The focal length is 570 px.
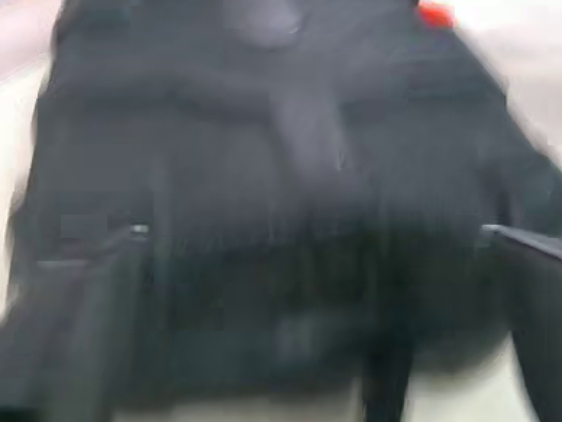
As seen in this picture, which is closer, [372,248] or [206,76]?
[372,248]

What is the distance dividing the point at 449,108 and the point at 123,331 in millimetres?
104

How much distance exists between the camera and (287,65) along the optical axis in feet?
0.528

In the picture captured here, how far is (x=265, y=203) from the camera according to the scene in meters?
0.119

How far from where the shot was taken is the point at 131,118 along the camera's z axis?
141 mm

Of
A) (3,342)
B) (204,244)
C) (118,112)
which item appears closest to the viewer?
(3,342)

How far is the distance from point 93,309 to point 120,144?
6.7cm

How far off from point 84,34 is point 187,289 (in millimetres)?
104

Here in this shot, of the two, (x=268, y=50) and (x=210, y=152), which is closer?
(x=210, y=152)

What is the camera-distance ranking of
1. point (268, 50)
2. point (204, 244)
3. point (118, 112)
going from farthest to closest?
point (268, 50), point (118, 112), point (204, 244)

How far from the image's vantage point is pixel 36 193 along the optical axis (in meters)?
0.123

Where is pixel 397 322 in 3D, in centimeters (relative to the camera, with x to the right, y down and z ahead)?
(2.5, 2.4, 12.2)

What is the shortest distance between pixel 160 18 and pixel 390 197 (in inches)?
4.06

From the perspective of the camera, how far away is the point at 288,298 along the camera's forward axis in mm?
117

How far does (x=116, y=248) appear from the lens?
0.318ft

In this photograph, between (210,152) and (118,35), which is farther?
(118,35)

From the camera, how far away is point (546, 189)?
0.133 metres

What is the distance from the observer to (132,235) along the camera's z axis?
110 mm

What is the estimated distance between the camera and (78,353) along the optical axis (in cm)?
6.9

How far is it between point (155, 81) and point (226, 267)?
64mm

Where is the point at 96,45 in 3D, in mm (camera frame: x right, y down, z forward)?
(-55, -49, 169)

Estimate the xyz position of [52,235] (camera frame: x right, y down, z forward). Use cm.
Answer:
(-4.5, 0.5, 11.2)

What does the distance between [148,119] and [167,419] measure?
7.7 cm
